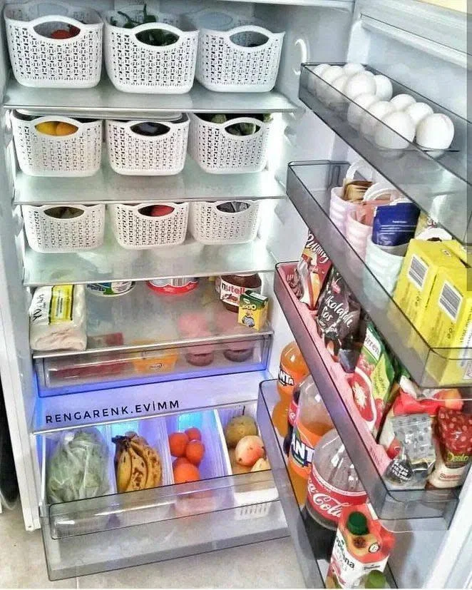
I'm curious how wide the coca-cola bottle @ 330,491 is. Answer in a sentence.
A gripper closing on the coca-cola bottle @ 330,491 needs an opening of about 0.11 m.
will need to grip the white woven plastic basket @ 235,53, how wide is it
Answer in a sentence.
The breadth of the white woven plastic basket @ 235,53 is about 0.20 m.
